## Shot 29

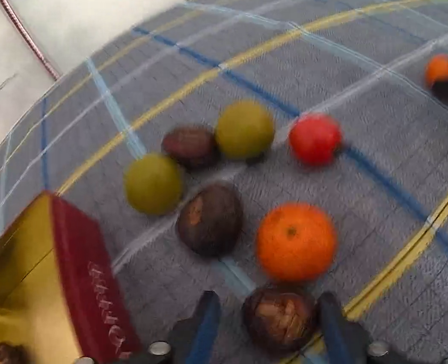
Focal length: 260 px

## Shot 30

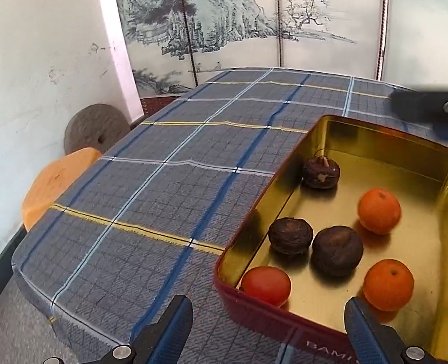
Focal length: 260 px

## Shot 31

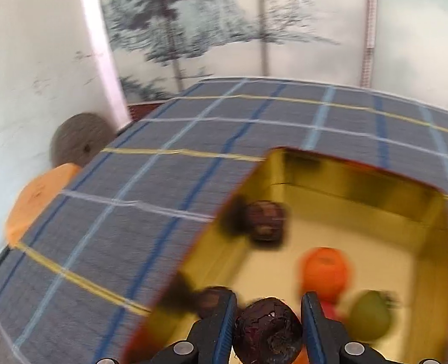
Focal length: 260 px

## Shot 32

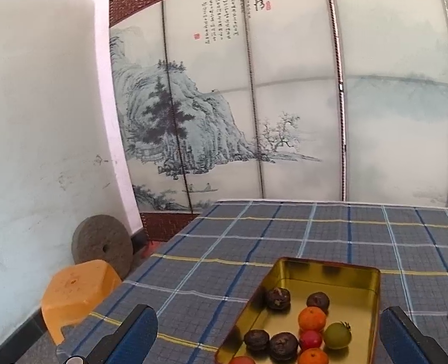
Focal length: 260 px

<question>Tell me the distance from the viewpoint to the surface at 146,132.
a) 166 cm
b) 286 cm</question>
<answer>a</answer>
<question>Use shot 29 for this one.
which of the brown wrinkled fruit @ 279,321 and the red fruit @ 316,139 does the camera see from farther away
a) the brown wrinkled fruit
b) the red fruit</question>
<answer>b</answer>
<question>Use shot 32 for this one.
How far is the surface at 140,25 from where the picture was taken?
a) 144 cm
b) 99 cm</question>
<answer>a</answer>
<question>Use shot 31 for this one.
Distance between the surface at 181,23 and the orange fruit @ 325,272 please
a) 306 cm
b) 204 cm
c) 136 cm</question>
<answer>c</answer>
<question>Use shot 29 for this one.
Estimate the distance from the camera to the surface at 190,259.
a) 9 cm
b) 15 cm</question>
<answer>b</answer>
